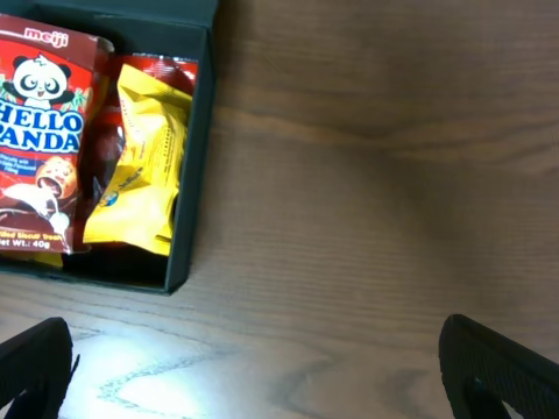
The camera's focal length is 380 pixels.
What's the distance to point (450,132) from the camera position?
about 34.5 centimetres
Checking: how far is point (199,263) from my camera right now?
about 31.2 centimetres
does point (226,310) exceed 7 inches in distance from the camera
yes
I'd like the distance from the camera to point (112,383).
about 29.6 centimetres
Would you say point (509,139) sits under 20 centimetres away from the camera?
no
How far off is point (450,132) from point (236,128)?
about 18.8 centimetres
